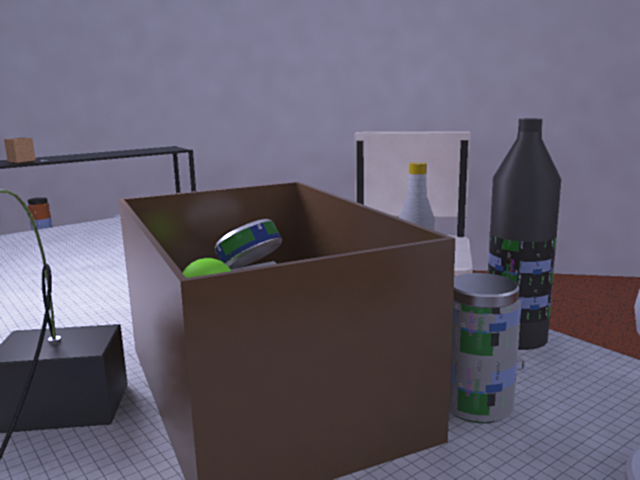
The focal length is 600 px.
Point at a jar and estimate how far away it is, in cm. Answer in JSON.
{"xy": [484, 347], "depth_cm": 62.4}
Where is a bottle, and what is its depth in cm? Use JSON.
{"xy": [526, 228], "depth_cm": 78.1}
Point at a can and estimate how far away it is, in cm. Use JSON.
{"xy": [248, 243], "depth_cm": 74.8}
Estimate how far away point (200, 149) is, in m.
3.46
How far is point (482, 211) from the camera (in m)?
3.22
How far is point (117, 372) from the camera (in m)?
0.70
